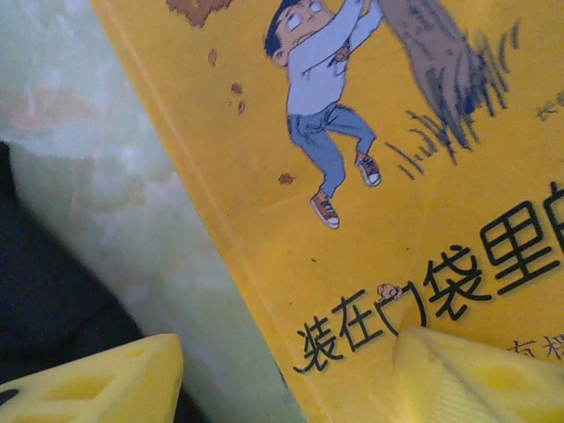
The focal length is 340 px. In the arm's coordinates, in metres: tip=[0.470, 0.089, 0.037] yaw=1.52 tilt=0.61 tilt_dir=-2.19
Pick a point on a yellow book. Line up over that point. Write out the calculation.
Yellow book: at (352, 220)
Where the gripper would land: (321, 318)
Gap right in the picture ≈ 0.010 m
Gap up in the picture ≈ 0.033 m
Picture right, in the arm's axes = (cos(yaw), sin(yaw)) = (cos(1.52), sin(1.52)) = (0.051, 0.999)
Picture up, in the arm's axes = (-sin(yaw), cos(yaw)) = (-0.999, 0.051)
Move = gap right × picture right + gap up × picture up = 0.010 × (0.051, 0.999) + 0.033 × (-0.999, 0.051) = (-0.032, 0.012) m
Goal = tip + move = (0.470, 0.089) + (-0.032, 0.012) = (0.438, 0.101) m
Distance to move = √((-0.032)² + 0.012²) = 0.034 m
Lined up before moving (within 0.02 m)? 0.034 ≥ 0.02, so no
